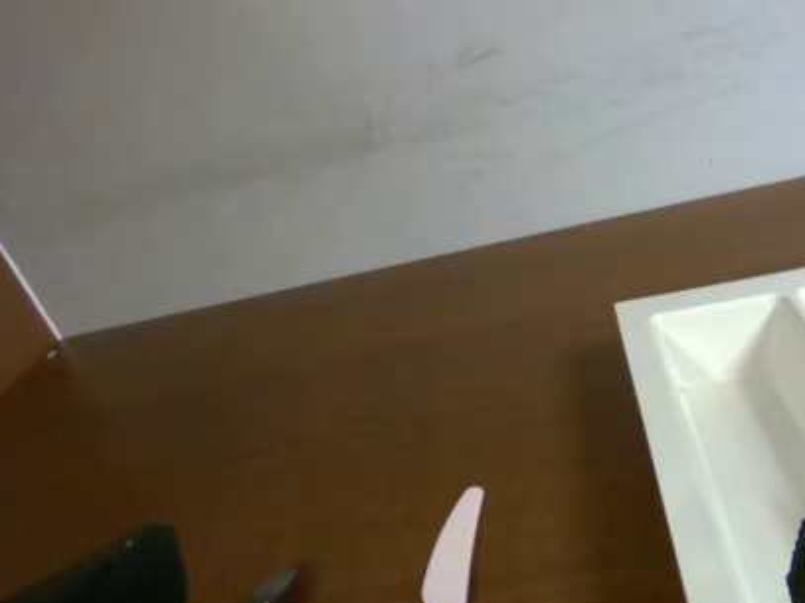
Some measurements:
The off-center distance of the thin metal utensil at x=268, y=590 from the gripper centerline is 10.8 centimetres to the left.
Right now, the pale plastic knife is 21.4 centimetres from the gripper tips.
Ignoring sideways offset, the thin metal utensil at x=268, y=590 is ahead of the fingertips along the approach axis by 15.0 centimetres.
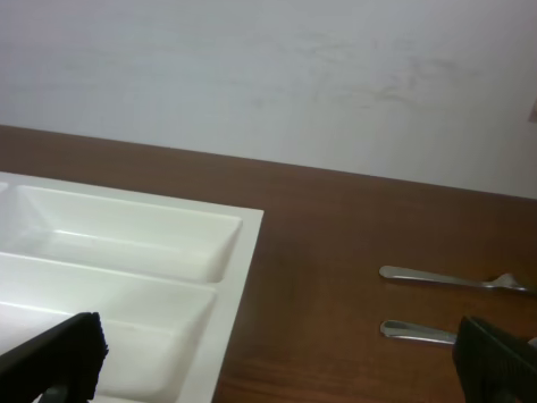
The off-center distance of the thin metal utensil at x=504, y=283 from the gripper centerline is 24.7 centimetres to the right.
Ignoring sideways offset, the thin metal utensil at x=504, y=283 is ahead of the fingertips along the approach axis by 25.3 centimetres.
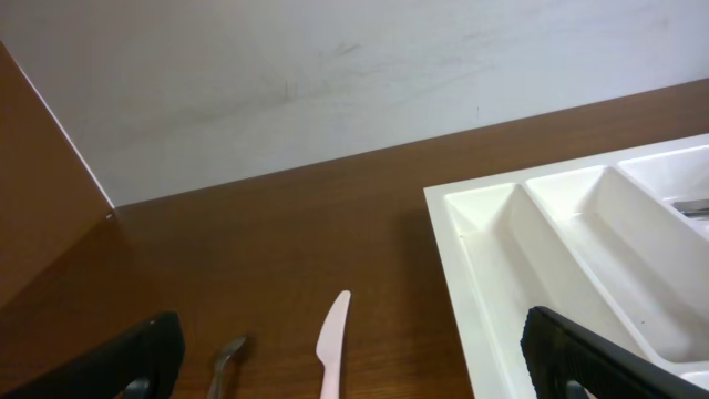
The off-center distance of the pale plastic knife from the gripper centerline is 2.2 centimetres to the left.
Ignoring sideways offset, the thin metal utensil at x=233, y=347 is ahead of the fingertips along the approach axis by 15.0 centimetres.
